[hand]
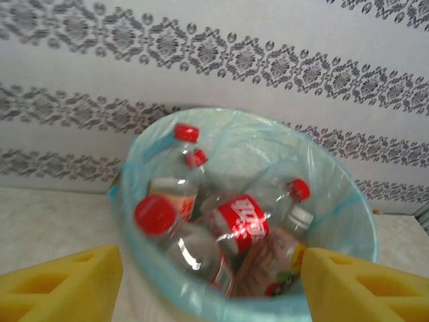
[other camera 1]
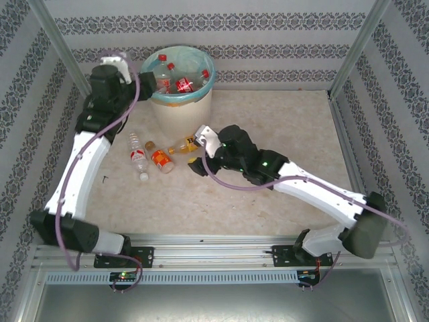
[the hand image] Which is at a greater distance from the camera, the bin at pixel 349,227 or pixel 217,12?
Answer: Pixel 217,12 sits farther back.
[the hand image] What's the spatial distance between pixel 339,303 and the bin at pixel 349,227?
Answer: Close to 0.246 m.
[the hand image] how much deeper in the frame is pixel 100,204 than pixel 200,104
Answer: About 0.100 m.
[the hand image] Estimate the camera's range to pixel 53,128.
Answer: Roughly 0.444 m.
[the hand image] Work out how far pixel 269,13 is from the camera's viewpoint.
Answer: Roughly 0.363 m.
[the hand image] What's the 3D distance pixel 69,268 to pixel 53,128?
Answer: The distance is about 0.444 m.
